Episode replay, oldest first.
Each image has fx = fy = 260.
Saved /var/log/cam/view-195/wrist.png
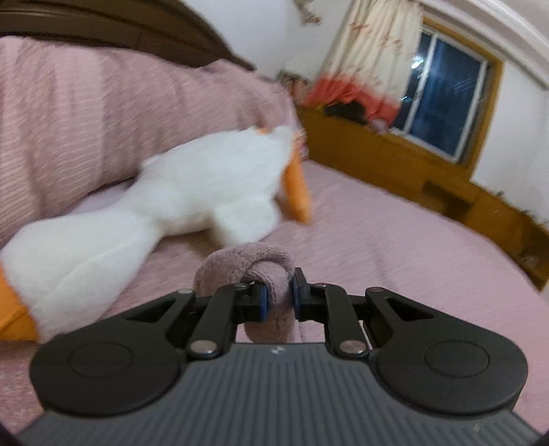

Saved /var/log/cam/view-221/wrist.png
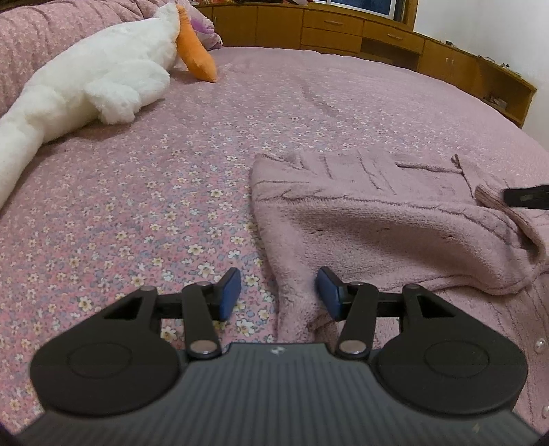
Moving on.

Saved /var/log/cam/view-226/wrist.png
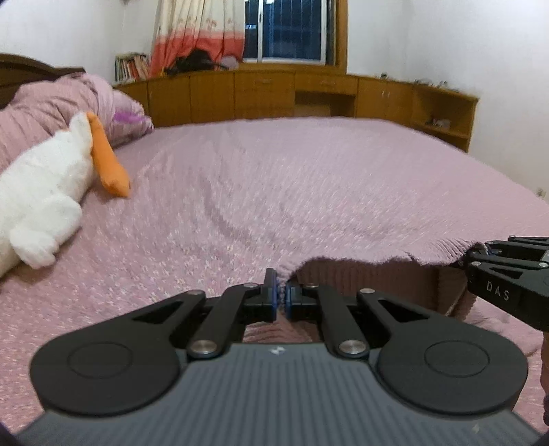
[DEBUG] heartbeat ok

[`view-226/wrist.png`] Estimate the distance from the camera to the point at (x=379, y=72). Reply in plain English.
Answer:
The point at (x=379, y=72) sits 261.8 centimetres from the camera.
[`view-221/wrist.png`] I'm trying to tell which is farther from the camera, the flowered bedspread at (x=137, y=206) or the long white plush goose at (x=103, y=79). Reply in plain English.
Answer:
Of the flowered bedspread at (x=137, y=206) and the long white plush goose at (x=103, y=79), the one sitting further away is the long white plush goose.
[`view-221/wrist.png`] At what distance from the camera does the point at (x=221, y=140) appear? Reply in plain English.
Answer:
Seen from the camera, the point at (x=221, y=140) lies at a depth of 31.2 centimetres.
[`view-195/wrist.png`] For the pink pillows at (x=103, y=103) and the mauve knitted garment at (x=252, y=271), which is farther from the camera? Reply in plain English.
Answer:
For the pink pillows at (x=103, y=103) versus the mauve knitted garment at (x=252, y=271), the deeper object is the pink pillows.
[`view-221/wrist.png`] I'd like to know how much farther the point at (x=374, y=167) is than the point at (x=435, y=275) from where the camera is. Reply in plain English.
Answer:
The front-to-back separation from the point at (x=435, y=275) back to the point at (x=374, y=167) is 11.7 centimetres.
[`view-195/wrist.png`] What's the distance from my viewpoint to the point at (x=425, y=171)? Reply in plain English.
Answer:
Seen from the camera, the point at (x=425, y=171) lies at a depth of 218.6 centimetres.
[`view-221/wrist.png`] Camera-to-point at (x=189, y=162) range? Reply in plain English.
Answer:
The distance between the camera and the point at (x=189, y=162) comes out to 27.1 centimetres.
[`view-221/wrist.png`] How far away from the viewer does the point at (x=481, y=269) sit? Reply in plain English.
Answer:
From where the picture was taken, the point at (x=481, y=269) is about 13.6 centimetres away.
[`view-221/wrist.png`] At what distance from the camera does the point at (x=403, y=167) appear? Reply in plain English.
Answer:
The scene depth at the point at (x=403, y=167) is 28.0 centimetres.
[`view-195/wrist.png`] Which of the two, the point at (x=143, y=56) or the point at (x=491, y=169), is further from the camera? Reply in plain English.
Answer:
In terms of distance to the camera, between the point at (x=143, y=56) and the point at (x=491, y=169) the larger belongs to the point at (x=491, y=169).
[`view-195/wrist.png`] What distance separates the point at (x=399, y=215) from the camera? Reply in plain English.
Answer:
The range from the camera to the point at (x=399, y=215) is 117.9 centimetres.
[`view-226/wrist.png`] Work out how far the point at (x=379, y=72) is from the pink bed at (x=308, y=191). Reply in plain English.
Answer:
In the real scene, the point at (x=379, y=72) and the pink bed at (x=308, y=191) are separated by 293.0 centimetres, point to point.
